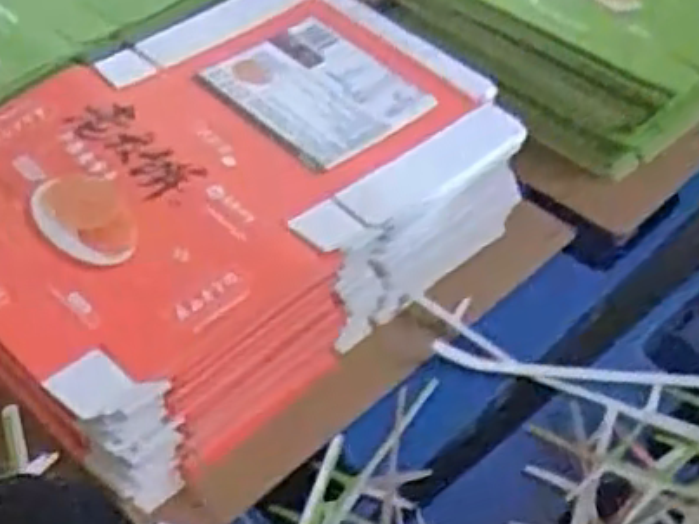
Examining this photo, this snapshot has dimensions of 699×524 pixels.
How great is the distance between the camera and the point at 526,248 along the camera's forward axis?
3.391ft

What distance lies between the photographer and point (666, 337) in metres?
0.992

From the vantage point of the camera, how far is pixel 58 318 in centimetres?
74.6

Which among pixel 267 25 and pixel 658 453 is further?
pixel 267 25

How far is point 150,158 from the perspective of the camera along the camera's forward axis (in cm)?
85.3

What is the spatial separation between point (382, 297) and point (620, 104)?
337 millimetres

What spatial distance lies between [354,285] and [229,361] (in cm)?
13.9

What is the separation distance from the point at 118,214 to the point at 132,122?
100 mm

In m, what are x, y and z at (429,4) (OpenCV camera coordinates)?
(0.078, -0.265, 1.150)

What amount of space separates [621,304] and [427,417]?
22.2 centimetres

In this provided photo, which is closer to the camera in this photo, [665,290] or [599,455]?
[599,455]

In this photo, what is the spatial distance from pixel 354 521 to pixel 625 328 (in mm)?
328

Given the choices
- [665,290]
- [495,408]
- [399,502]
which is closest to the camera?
[399,502]

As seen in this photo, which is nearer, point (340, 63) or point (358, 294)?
point (358, 294)

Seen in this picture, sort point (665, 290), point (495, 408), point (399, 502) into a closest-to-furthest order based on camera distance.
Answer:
point (399, 502) < point (495, 408) < point (665, 290)

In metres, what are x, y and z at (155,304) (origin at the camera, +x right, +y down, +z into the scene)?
(-0.141, 0.031, 0.756)

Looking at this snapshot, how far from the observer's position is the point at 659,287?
103.5 centimetres

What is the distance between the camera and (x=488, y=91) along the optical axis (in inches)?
37.50

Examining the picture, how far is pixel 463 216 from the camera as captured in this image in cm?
93.5

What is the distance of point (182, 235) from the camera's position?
0.804 meters

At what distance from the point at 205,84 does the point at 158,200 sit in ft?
0.543

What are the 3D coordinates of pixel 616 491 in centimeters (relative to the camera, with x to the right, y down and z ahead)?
(20.0, 17.6, 82.7)

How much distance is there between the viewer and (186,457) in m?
0.800
